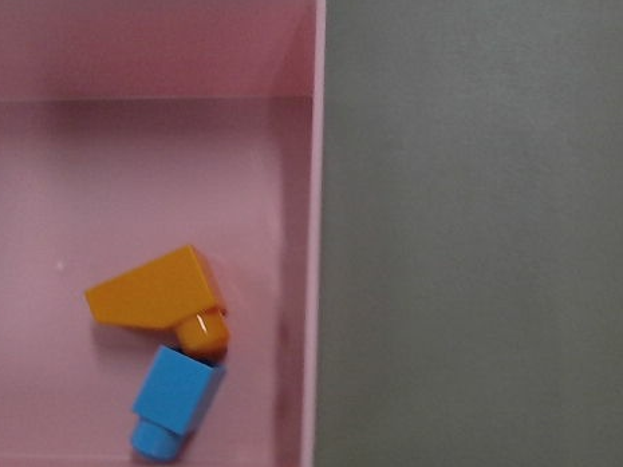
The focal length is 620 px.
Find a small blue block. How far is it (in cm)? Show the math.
Location: (176, 395)
Edges: (148, 456), (192, 358)
Apparent span = √((192 − 148)² + (456 − 358)²) = 107 px
Real span ≈ 5.6 cm
Depth = focal length × real span ÷ apparent span = 620 × 5.6 ÷ 107 = 32.4 cm
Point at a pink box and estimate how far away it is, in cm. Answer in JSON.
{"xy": [110, 123], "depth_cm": 38.7}
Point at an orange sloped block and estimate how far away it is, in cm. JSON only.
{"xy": [169, 293], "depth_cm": 33.4}
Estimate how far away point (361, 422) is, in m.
0.350
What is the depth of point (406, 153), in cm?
37.6
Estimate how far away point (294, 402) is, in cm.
35.3
